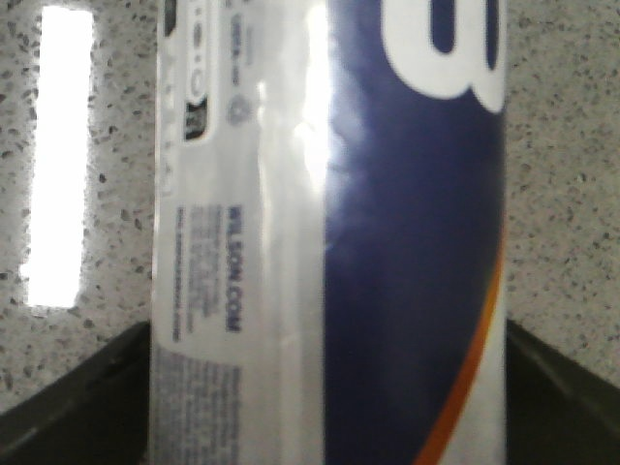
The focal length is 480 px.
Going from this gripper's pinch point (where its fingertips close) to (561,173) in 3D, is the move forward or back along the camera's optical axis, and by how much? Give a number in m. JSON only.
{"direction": "forward", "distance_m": 0.045}

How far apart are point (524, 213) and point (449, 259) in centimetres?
10.2

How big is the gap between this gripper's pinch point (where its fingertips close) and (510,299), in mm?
74

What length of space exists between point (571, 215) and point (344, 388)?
0.130 metres

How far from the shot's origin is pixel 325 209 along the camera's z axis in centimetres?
6.5

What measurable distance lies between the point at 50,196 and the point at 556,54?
0.531 feet

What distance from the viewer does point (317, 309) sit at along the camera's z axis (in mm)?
65

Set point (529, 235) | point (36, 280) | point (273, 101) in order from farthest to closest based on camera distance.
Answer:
1. point (529, 235)
2. point (36, 280)
3. point (273, 101)

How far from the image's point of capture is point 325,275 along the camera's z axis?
2.55 inches

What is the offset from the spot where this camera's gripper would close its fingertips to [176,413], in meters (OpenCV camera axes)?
(-0.023, -0.003, -0.043)

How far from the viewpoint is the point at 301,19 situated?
0.064 meters

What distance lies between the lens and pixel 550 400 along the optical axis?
8.3 centimetres

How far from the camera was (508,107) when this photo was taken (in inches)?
6.17

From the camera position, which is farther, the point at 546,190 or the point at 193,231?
the point at 546,190

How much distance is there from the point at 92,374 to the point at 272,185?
0.053 metres

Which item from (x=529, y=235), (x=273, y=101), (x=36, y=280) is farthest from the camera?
(x=529, y=235)

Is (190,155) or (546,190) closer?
(190,155)

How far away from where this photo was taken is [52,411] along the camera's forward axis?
76 mm

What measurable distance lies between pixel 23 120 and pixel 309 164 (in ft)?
0.305

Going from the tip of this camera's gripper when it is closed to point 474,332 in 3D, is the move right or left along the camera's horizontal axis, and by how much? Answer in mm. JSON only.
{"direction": "right", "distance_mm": 22}

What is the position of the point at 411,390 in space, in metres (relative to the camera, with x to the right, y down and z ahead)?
(0.015, 0.024, 0.067)

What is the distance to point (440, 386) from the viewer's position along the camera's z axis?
0.069 meters

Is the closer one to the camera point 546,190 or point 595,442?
point 595,442

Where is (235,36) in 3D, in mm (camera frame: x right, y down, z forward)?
(-10, -26, 67)

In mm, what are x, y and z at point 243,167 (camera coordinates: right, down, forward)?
(-9, -8, 67)

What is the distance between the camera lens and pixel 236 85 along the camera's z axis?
0.220ft
